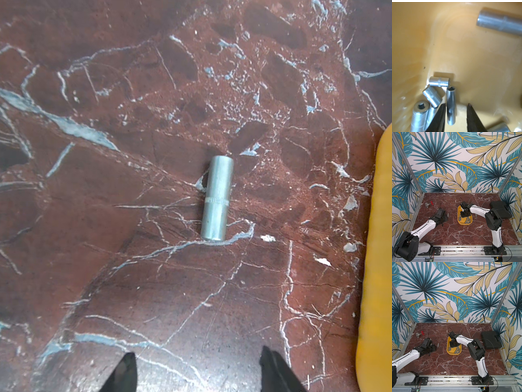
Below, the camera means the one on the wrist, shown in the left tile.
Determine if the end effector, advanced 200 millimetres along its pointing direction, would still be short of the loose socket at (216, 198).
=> no
